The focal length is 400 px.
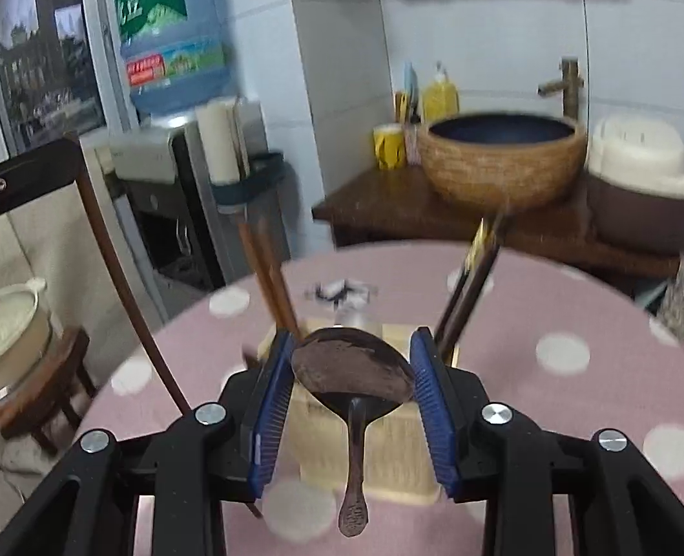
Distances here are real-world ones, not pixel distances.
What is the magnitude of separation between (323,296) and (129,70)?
0.701 meters

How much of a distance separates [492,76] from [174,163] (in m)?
0.841

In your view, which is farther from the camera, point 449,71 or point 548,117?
point 449,71

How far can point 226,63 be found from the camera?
34.92 inches

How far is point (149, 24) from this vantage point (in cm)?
65.7

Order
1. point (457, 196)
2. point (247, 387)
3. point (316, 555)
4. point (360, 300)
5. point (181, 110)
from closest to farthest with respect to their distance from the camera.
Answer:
point (247, 387), point (316, 555), point (360, 300), point (457, 196), point (181, 110)

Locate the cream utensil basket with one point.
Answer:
(370,441)

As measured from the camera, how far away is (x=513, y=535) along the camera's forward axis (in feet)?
0.164

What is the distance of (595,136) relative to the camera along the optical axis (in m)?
0.537

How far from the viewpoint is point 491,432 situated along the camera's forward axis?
0.075m

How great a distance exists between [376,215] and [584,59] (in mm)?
684

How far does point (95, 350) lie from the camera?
3.235ft

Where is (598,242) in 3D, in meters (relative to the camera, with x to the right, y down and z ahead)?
(0.446, -0.051, 0.587)

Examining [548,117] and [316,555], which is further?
[548,117]

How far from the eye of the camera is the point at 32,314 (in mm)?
538

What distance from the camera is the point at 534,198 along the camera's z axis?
0.679m

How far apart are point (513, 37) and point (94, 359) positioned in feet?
4.818

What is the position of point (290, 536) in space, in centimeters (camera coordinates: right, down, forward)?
(-4.7, 23.3, 30.0)
